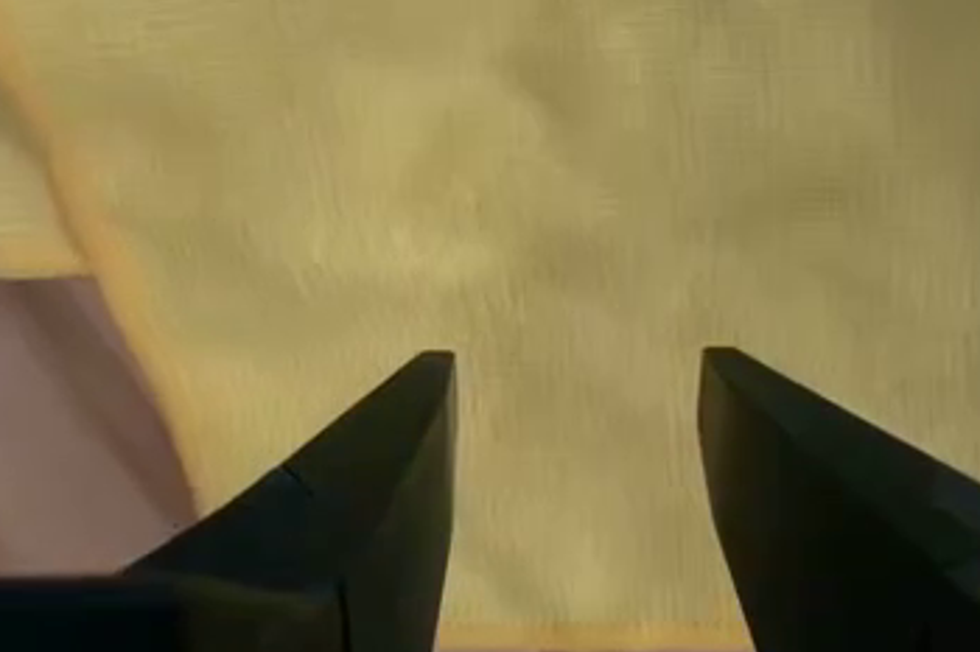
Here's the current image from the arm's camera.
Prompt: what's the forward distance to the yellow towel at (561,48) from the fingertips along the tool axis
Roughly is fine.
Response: 0.05 m forward.

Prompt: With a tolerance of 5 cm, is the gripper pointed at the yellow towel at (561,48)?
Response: yes

